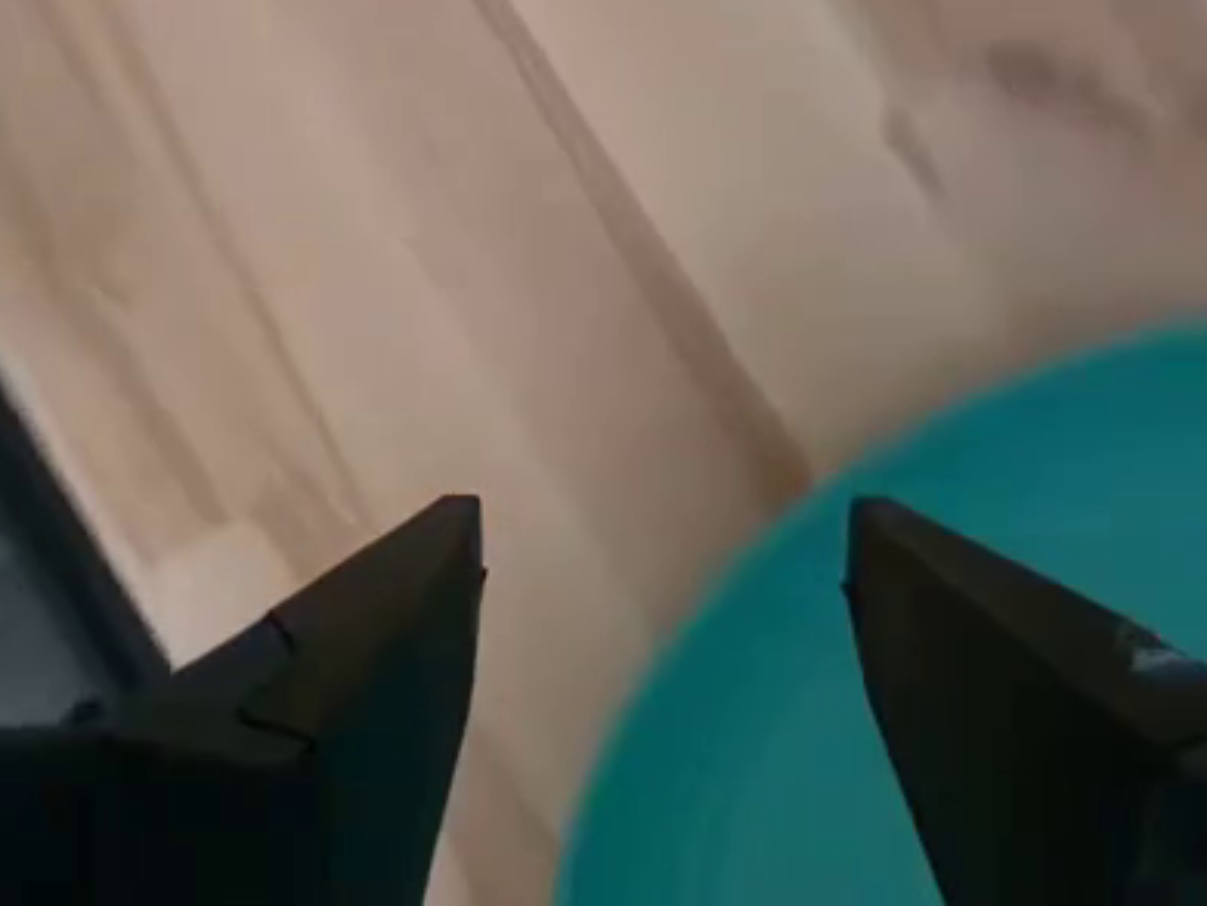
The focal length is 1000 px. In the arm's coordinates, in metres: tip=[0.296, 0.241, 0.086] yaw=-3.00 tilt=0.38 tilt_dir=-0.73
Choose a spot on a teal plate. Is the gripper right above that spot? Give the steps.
Teal plate: pixel (1186, 567)
Going straight down, the gripper lands at: (738, 419)
Error right in the picture ≈ 0.080 m
Error up in the picture ≈ -0.025 m
Picture right, in the arm's axes = (cos(yaw), sin(yaw)) = (cos(-3.00), sin(-3.00)) = (-0.990, -0.141)
Picture up, in the arm's axes = (-sin(yaw), cos(yaw)) = (0.141, -0.990)
Move = error right × picture right + error up × picture up = 0.080 × (-0.990, -0.141) + (-0.025) × (0.141, -0.990) = (-0.083, 0.013) m
New position = tip + move = (0.296, 0.241) + (-0.083, 0.013) = (0.213, 0.254) m
Distance to move = √((-0.083)² + 0.013²) = 0.084 m
Lined up (within 0.02 m)? 0.084 ≥ 0.02, so no
